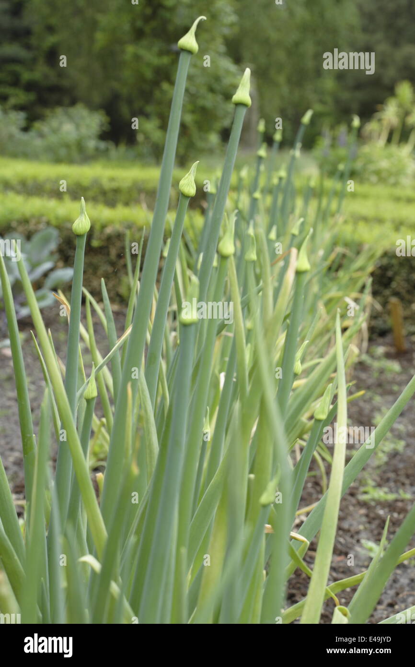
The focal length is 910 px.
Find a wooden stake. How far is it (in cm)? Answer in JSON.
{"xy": [397, 324], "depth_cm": 412.4}
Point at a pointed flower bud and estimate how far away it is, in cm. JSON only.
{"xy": [190, 303], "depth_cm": 102.5}
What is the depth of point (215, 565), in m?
1.105
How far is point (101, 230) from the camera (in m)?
4.407
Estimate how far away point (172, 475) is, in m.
1.059
